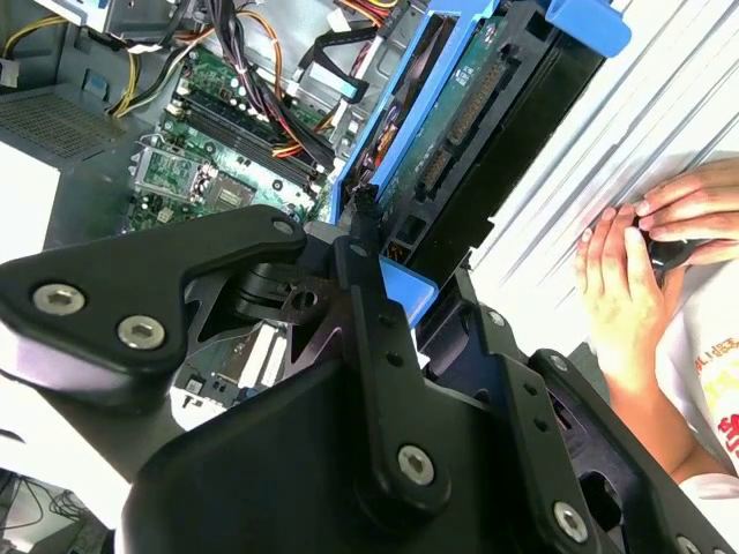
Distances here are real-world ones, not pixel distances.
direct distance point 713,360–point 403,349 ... 65.9 centimeters
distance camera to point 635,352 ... 50.2 centimeters
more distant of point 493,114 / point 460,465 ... point 493,114
